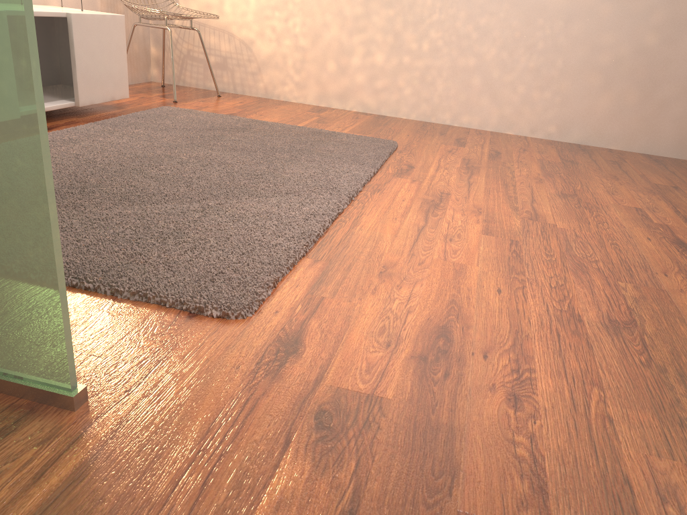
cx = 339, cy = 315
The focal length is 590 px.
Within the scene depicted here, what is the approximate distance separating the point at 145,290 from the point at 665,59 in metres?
3.38

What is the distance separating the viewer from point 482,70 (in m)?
3.59

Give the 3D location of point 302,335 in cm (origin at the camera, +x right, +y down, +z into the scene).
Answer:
(-7, 4, 117)

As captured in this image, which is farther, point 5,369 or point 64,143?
point 64,143

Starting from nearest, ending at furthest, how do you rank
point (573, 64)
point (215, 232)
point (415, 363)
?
1. point (415, 363)
2. point (215, 232)
3. point (573, 64)

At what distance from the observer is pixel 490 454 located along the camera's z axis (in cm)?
90

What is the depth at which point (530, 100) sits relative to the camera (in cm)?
360

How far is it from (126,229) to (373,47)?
2.71 m

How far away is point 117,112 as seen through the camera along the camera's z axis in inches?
117

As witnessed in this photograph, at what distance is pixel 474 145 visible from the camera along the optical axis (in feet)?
10.5

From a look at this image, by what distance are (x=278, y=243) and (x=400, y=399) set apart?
680 mm

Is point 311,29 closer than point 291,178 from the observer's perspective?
No

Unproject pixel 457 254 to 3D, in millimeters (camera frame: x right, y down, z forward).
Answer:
(333, -171, 1669)

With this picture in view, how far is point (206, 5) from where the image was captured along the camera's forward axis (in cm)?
381

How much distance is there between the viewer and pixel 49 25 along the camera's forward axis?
2976mm

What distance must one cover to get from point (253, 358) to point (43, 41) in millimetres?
2719

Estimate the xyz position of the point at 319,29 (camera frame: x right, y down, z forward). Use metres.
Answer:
(-0.12, -1.79, 3.71)

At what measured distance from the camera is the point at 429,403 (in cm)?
101

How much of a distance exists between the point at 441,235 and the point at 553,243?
357mm

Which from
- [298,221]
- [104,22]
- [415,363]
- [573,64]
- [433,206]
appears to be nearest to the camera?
[415,363]

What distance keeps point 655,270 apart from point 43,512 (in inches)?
65.7

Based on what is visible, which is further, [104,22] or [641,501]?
[104,22]

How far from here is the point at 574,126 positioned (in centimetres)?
360
